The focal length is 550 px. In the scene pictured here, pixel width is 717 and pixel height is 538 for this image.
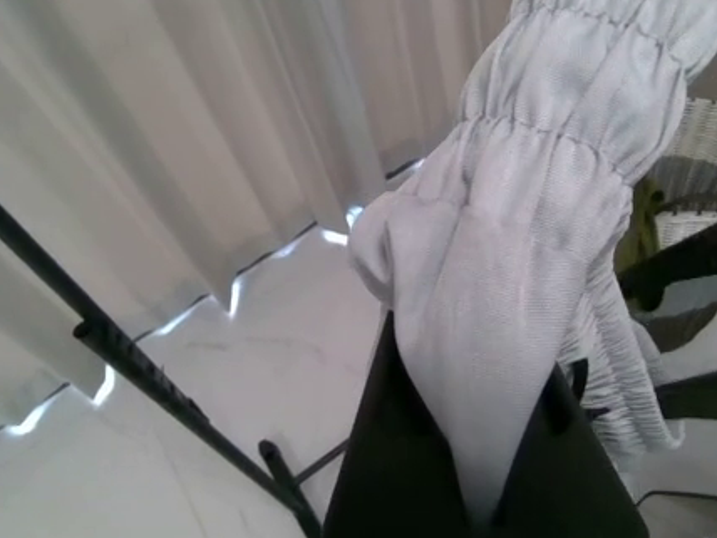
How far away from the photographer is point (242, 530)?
1.170 meters

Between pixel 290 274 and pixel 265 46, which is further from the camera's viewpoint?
pixel 290 274

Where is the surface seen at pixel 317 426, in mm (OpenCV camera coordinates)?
(-94, 376, 1291)

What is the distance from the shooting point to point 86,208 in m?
1.284

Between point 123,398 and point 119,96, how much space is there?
772 mm

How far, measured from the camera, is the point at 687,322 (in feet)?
3.603

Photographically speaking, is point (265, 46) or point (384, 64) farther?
point (384, 64)

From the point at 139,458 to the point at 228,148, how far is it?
31.20 inches

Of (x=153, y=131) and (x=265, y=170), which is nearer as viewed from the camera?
(x=153, y=131)

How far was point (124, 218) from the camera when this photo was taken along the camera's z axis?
4.413 ft

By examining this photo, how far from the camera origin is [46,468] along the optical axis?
1389 millimetres

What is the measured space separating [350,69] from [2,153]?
2.538ft

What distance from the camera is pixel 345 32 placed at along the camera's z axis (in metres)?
1.314

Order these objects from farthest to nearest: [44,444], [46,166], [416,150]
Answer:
[416,150] > [44,444] > [46,166]

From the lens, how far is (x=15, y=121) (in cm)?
110.8

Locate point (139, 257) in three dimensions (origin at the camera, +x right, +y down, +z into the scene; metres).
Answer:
(-0.554, -0.028, 1.432)

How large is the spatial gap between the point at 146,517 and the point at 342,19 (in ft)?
4.032

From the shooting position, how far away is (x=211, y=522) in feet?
3.930

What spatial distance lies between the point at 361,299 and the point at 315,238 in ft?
0.975

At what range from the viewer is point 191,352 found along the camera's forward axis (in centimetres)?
152.0

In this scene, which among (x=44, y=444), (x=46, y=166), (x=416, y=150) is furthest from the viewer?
(x=416, y=150)

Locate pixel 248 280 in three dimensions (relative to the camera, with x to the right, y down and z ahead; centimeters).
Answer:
(-32.0, 3.7, 164.0)

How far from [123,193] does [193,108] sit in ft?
0.831
